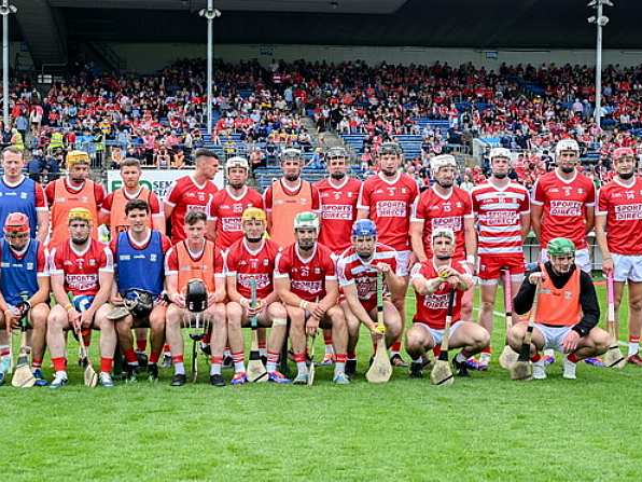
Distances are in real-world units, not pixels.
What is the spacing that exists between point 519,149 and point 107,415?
2501cm

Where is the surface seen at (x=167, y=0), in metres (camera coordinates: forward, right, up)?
(35.15, -4.99, 7.81)

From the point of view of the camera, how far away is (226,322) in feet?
28.3

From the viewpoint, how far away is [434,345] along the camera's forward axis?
9.02 metres

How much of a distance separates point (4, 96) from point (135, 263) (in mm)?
22039

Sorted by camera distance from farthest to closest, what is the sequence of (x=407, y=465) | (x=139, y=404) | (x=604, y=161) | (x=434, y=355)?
(x=604, y=161), (x=434, y=355), (x=139, y=404), (x=407, y=465)

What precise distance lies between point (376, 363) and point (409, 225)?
160 centimetres

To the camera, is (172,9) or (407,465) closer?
(407,465)

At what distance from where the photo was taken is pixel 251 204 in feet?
32.0

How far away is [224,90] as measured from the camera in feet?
118

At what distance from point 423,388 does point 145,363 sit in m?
2.65

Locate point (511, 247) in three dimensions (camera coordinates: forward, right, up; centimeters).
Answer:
(969, 169, -6)

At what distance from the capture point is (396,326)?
9.11m

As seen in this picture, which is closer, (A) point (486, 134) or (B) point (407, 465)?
(B) point (407, 465)

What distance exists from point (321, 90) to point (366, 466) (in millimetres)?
31374

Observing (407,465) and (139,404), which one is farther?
(139,404)

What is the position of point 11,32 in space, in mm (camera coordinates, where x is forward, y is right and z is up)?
(37730, -10847, 7284)

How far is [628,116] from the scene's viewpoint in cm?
3594

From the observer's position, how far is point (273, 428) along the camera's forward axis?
6557 millimetres

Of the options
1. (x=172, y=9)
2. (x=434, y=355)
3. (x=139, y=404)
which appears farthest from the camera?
(x=172, y=9)

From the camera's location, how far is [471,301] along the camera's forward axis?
381 inches

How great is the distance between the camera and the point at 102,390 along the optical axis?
817 cm

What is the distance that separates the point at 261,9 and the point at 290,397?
2968cm
